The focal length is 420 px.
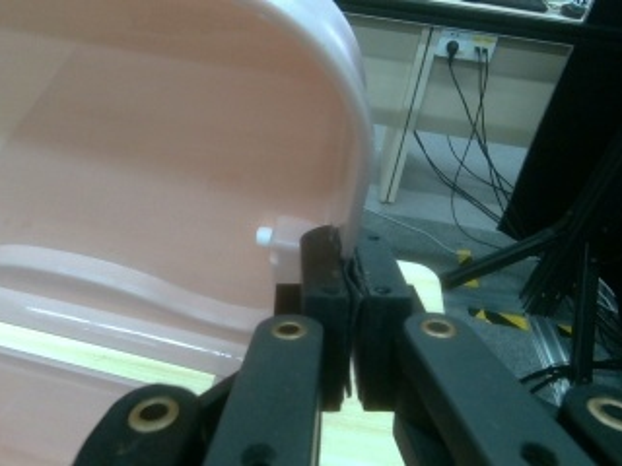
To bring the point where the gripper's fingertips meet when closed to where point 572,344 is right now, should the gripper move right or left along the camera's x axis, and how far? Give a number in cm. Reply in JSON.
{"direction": "right", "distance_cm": 67.0}

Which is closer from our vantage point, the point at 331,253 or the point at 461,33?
the point at 331,253

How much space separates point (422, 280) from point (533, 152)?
0.919 metres

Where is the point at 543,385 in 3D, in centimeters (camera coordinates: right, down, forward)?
(58.1, 38.2, 106.1)

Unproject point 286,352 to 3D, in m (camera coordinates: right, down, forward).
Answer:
(-0.004, 0.019, 0.067)

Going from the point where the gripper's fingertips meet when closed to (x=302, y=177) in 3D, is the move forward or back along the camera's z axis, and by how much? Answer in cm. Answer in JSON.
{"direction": "forward", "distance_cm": 5.4}

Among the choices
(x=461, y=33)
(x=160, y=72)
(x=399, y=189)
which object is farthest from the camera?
(x=399, y=189)

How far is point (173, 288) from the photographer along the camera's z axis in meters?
0.194

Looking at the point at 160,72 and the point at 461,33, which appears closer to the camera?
the point at 160,72

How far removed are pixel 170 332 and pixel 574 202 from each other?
118.3 cm

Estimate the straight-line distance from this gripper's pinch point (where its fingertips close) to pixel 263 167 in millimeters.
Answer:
70

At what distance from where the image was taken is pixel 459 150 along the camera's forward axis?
1.991 meters

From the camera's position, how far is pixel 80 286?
19.5 cm

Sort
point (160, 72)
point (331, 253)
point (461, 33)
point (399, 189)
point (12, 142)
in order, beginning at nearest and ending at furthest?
1. point (331, 253)
2. point (160, 72)
3. point (12, 142)
4. point (461, 33)
5. point (399, 189)

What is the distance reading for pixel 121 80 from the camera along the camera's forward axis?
0.543 feet

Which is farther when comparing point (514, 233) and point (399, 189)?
point (399, 189)

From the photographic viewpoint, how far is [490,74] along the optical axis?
1.338 meters

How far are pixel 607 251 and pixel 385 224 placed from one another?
0.668 meters

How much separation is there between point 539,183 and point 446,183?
63.6 centimetres

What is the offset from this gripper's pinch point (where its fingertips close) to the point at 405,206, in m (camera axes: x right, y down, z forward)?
(0.359, -0.111, 1.540)

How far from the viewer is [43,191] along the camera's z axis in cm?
19.1

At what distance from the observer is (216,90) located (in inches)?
6.35

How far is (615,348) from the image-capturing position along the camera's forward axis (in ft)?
3.775

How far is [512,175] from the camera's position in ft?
5.467

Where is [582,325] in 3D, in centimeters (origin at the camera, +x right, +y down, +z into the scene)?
(69.3, 23.6, 108.8)

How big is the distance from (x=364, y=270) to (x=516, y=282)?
1433mm

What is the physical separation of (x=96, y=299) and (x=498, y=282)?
1.356 meters
